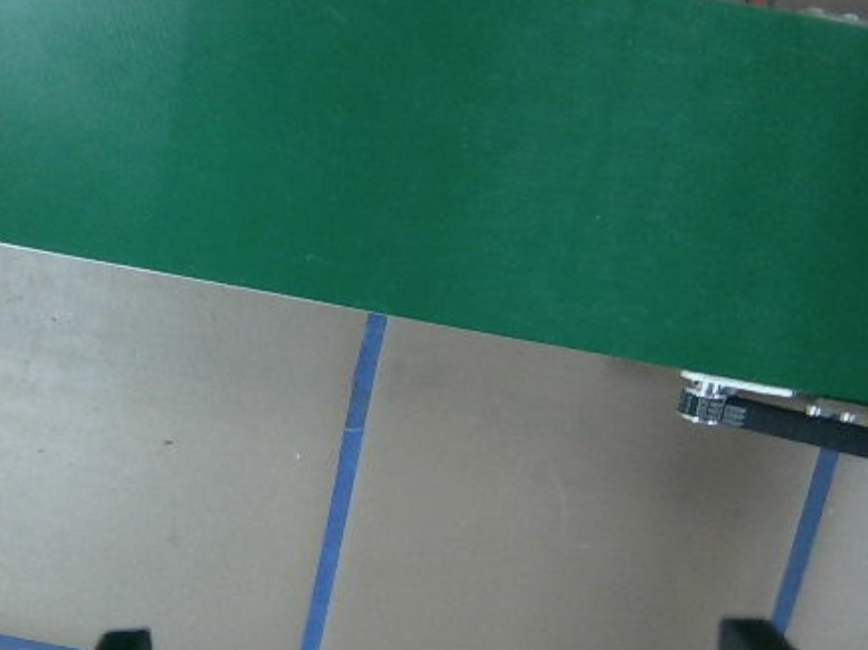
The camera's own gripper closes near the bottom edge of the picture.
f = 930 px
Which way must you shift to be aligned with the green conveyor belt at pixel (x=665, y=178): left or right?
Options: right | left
right
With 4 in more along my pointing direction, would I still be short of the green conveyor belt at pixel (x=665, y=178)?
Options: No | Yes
Yes
